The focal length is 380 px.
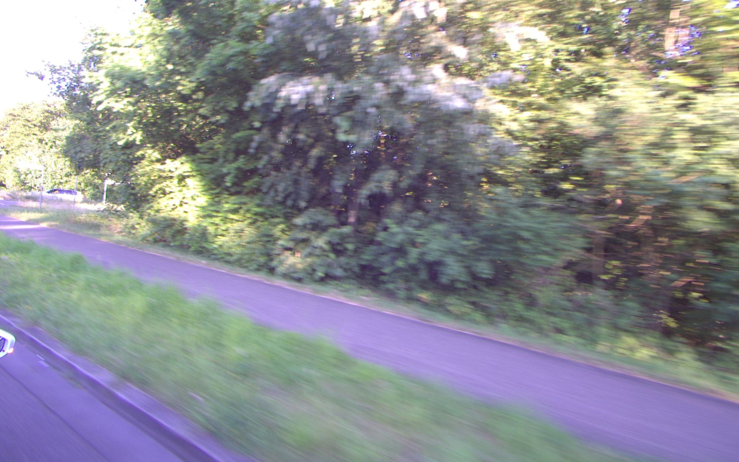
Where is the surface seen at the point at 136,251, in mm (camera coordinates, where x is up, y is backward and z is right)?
(-287, -10663, -6584)

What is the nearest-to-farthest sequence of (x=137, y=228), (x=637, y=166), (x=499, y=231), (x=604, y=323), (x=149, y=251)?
1. (x=637, y=166)
2. (x=604, y=323)
3. (x=499, y=231)
4. (x=149, y=251)
5. (x=137, y=228)

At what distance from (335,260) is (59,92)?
1423 centimetres

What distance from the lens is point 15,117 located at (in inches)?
2281

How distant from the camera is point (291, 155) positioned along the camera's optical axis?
9.72 m

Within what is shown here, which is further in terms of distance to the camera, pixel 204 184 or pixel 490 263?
pixel 204 184

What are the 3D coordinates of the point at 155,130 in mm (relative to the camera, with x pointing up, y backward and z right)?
(3798, -13555, -7691)

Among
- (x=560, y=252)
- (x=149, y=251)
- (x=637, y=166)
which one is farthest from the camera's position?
(x=149, y=251)

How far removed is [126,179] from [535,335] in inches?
580

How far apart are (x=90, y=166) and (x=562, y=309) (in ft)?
64.2

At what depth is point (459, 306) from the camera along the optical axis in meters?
7.09

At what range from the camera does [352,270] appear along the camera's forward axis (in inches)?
378

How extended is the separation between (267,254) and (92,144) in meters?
11.4

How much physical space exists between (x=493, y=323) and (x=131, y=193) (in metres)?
13.1

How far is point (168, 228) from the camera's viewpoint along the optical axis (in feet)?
40.6

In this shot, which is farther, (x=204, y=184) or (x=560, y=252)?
(x=204, y=184)

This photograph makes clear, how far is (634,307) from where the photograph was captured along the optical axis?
5.74 m

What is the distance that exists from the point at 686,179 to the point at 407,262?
15.0 feet

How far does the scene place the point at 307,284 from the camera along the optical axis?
888 cm

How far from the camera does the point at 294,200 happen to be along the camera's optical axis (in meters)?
10.2

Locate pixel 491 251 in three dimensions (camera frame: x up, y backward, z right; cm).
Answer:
(-19, -682, 216)

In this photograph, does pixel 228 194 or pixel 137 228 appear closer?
pixel 228 194

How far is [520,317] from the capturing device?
679cm
